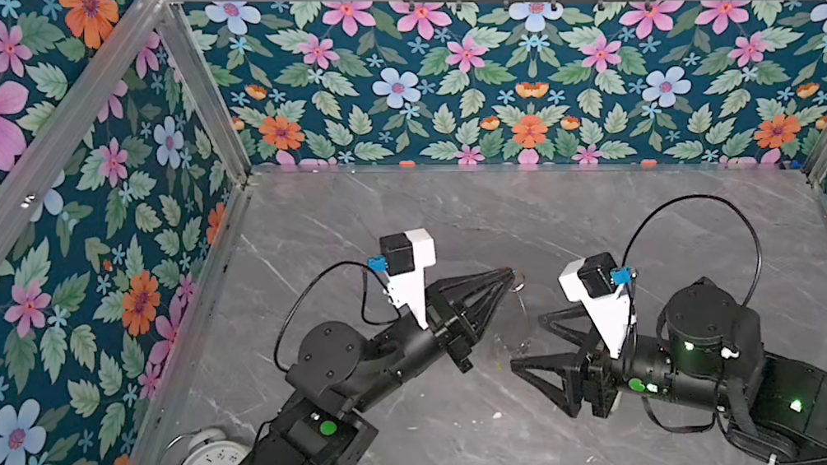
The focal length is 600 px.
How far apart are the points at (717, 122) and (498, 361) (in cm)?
80.7
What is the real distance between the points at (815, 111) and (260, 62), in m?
1.044
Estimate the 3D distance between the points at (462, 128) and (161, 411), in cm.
71.5
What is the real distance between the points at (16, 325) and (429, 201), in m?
0.656
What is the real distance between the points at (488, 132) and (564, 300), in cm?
69.8
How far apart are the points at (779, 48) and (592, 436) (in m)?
0.740
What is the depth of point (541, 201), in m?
1.174
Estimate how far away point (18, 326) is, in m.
0.718
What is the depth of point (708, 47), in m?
1.065
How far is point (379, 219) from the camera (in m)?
1.157
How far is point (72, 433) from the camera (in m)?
0.809
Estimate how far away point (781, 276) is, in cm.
107.2
